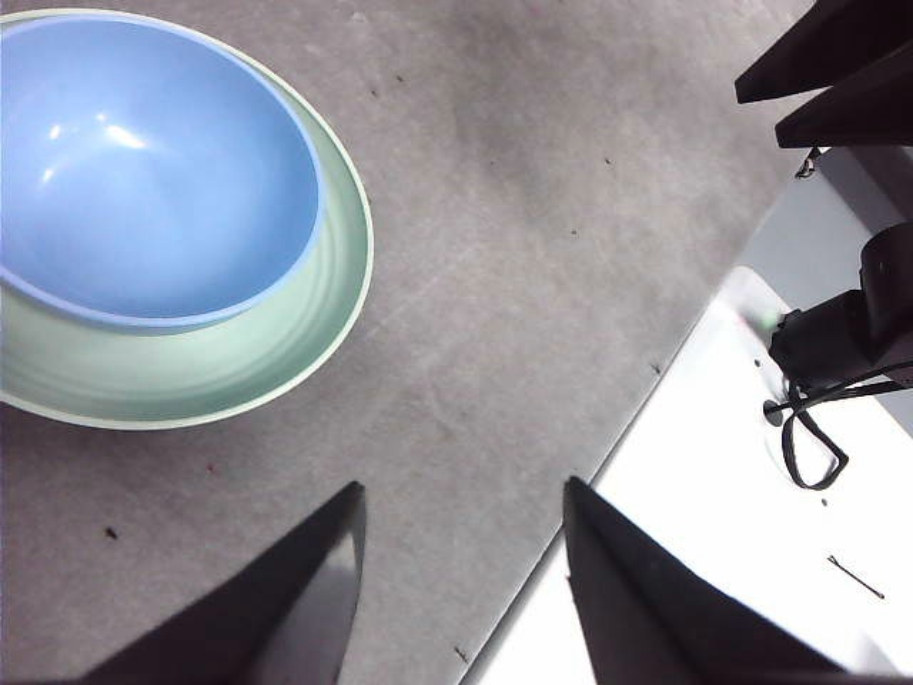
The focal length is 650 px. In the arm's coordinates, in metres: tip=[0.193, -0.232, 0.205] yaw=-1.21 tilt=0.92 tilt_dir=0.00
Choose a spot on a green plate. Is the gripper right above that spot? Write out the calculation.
Green plate: pixel (74, 371)
Going straight down, the gripper lands at: (283, 603)
Error right in the image ≈ -0.090 m
Error up in the image ≈ 0.067 m
Image right, in the arm's axes = (cos(yaw), sin(yaw)) = (cos(-1.21), sin(-1.21)) = (0.353, -0.936)
Image up, in the arm's axes = (-sin(yaw), cos(yaw)) = (0.936, 0.353)
Move = error right * image right + error up * image up = -0.090 * (0.353, -0.936) + 0.067 * (0.936, 0.353) = (0.031, 0.108) m
Target = tip + move = (0.193, -0.232) + (0.031, 0.108) = (0.224, -0.124) m
Length of the move = sqrt(0.031^2 + 0.108^2) = 0.112 m
Lined up (within 0.02 m)? 0.112 >= 0.02, so no
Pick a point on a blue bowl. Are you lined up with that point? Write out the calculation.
Blue bowl: pixel (160, 181)
Going straight down, the gripper lands at: (283, 603)
Error right in the image ≈ -0.081 m
Error up in the image ≈ 0.162 m
Image right, in the arm's axes = (cos(yaw), sin(yaw)) = (cos(-1.21), sin(-1.21)) = (0.353, -0.936)
Image up, in the arm's axes = (-sin(yaw), cos(yaw)) = (0.936, 0.353)
Move = error right * image right + error up * image up = -0.081 * (0.353, -0.936) + 0.162 * (0.936, 0.353) = (0.123, 0.133) m
Target = tip + move = (0.193, -0.232) + (0.123, 0.133) = (0.316, -0.099) m
Length of the move = sqrt(0.123^2 + 0.133^2) = 0.181 m
Lined up (within 0.02 m)? 0.181 >= 0.02, so no
